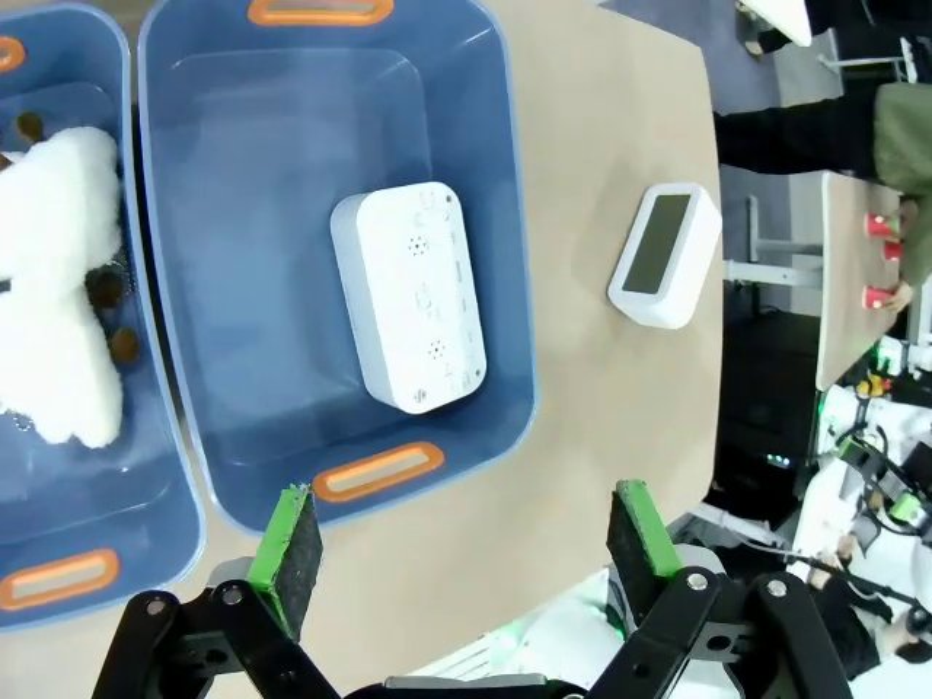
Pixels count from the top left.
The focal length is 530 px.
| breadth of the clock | 8.0 centimetres |
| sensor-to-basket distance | 31.7 centimetres |
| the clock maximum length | 13.7 centimetres |
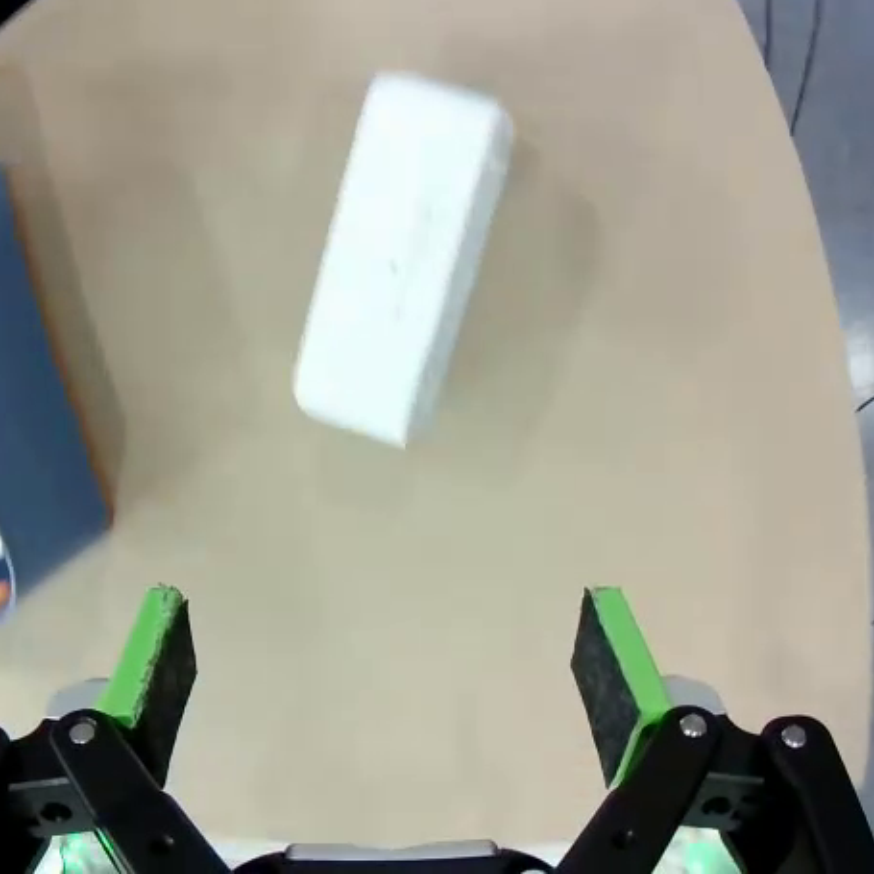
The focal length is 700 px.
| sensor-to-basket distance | 36.2 centimetres |
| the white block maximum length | 13.5 centimetres |
